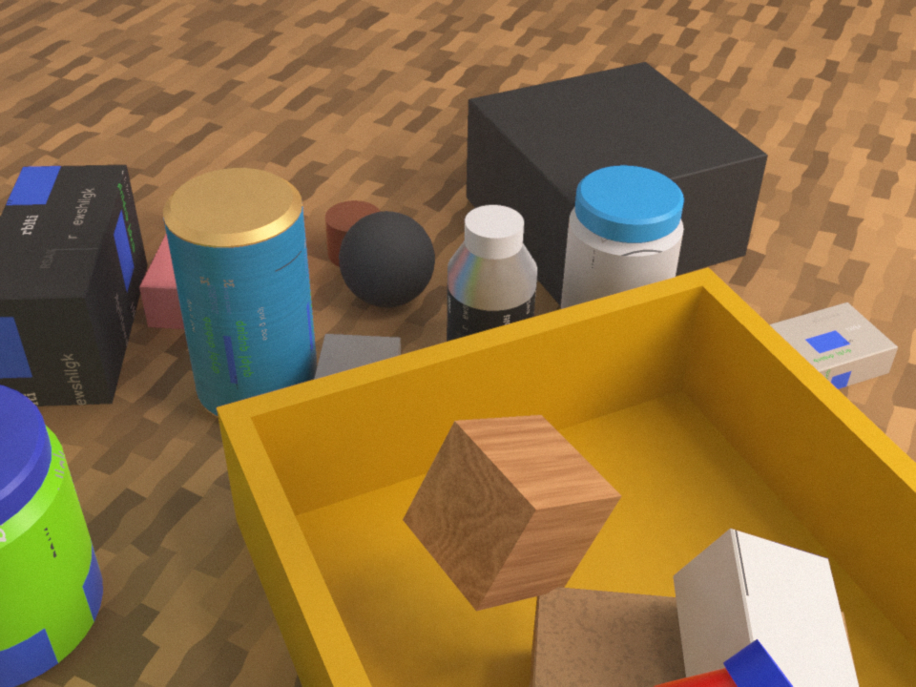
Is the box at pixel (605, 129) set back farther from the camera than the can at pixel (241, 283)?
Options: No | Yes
Yes
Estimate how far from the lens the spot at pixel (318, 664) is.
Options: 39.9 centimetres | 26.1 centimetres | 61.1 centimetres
39.9 centimetres
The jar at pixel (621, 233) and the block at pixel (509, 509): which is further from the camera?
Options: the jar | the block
the jar
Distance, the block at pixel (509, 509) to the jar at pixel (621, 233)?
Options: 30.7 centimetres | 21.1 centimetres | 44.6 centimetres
21.1 centimetres
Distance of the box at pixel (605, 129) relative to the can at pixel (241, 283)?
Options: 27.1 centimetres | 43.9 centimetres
27.1 centimetres
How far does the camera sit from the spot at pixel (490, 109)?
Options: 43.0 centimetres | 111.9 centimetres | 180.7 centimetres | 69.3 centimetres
69.3 centimetres
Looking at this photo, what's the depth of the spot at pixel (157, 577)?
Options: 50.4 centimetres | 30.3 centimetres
50.4 centimetres
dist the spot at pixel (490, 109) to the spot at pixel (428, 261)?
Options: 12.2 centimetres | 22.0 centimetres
12.2 centimetres
